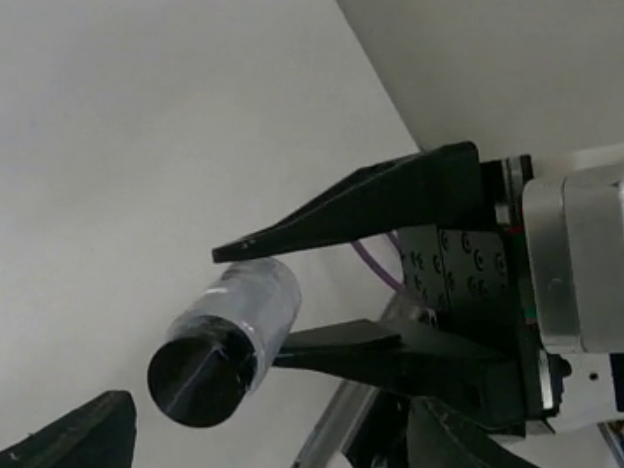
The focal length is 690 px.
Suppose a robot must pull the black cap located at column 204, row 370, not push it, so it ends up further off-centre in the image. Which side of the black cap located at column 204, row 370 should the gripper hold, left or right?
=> left
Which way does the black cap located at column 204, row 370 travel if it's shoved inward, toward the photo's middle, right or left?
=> right
